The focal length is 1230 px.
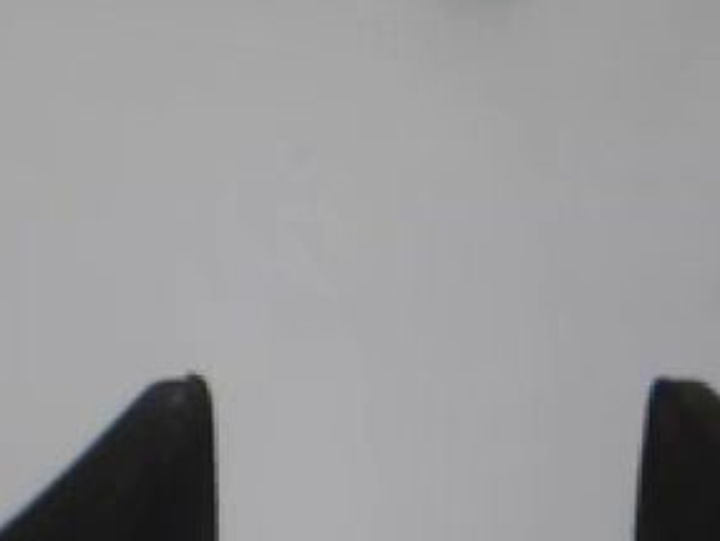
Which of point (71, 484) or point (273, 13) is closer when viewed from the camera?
point (71, 484)

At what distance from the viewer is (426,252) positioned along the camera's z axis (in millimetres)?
424

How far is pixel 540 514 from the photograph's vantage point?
14.58 inches

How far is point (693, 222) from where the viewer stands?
0.432 m

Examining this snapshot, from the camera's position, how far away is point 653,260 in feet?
1.386

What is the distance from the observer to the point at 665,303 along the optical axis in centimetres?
41.3

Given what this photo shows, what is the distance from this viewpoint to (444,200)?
0.437 m

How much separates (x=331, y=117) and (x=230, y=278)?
0.080 meters

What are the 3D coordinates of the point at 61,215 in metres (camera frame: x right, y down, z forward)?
(-0.103, -0.020, 0.433)

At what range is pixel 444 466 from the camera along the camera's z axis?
0.379 metres

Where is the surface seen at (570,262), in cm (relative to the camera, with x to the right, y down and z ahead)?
(7.2, -0.3, 42.2)

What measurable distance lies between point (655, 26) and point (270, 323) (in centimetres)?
20.5

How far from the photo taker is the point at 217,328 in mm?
407

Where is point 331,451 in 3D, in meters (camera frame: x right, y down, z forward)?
(-0.009, 0.054, 0.382)

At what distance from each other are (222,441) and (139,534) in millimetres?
291

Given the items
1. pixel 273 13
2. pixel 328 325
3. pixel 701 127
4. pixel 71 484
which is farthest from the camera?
pixel 273 13

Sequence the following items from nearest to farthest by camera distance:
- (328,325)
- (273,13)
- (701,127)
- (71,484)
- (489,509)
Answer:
1. (71,484)
2. (489,509)
3. (328,325)
4. (701,127)
5. (273,13)

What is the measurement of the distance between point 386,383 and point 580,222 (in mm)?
94

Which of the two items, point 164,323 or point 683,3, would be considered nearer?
point 164,323

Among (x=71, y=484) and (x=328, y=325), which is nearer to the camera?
(x=71, y=484)

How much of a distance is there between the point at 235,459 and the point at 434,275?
0.298ft

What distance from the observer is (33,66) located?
475 mm

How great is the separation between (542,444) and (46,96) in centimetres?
22.5
